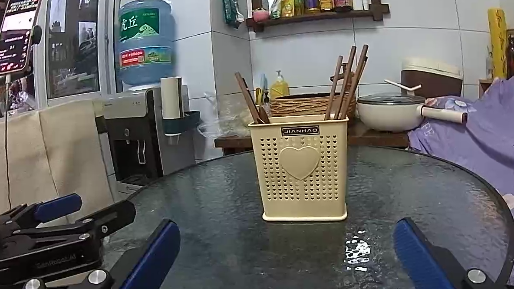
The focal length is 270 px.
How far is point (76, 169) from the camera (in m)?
0.893
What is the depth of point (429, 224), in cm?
34.2
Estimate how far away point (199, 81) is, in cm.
116.2
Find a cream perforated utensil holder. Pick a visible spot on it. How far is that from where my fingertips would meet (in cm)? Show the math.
Where the fingertips would meet: pixel (288, 216), depth ≈ 12.9 cm
Cream perforated utensil holder: pixel (301, 151), depth ≈ 37.4 cm
Ahead = object depth − fingertip depth = 37.4 − 12.9 = 24.5 cm
Right of the fingertips ≈ 2.1 cm
Down from the fingertips ≈ -2.4 cm
Distance = √(ahead² + right² + down²) = √(24.5² + 2.1² + (-2.4)²) = 24.7 cm
